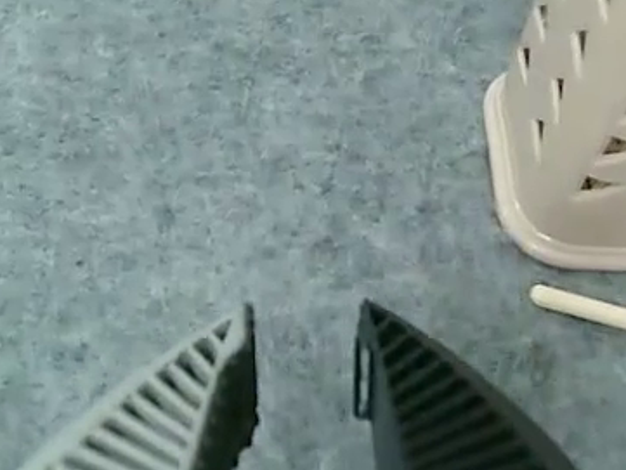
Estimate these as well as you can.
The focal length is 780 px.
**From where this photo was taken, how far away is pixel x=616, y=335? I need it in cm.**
About 20.2 cm.

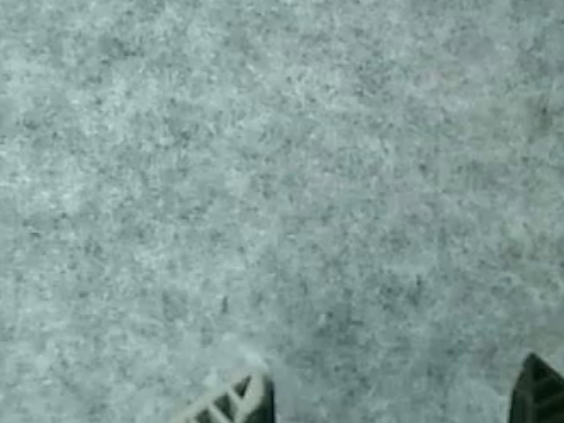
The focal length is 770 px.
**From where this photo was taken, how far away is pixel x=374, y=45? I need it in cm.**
About 17.1 cm.

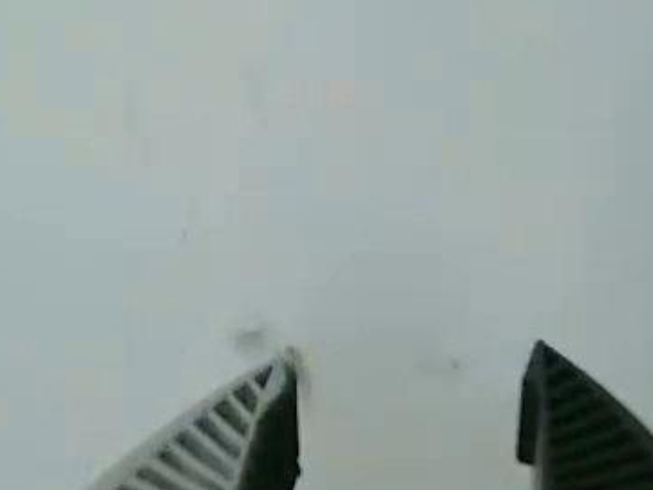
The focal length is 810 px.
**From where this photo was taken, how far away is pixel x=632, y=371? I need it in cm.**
About 41.7 cm.

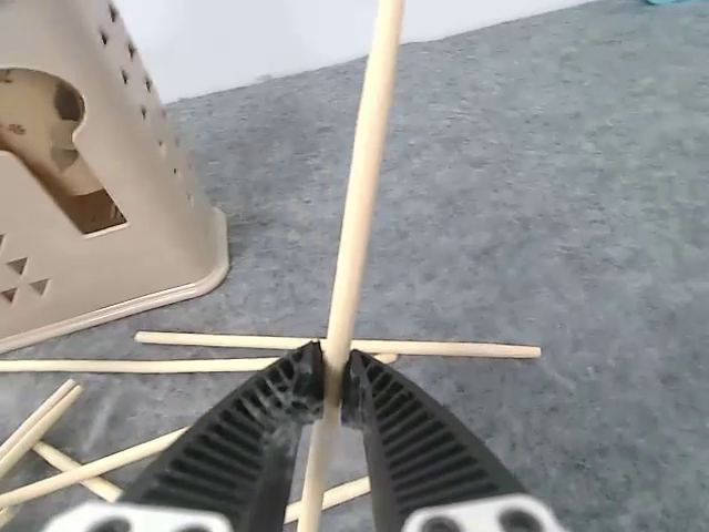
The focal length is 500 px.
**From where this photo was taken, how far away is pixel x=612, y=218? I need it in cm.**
About 25.0 cm.

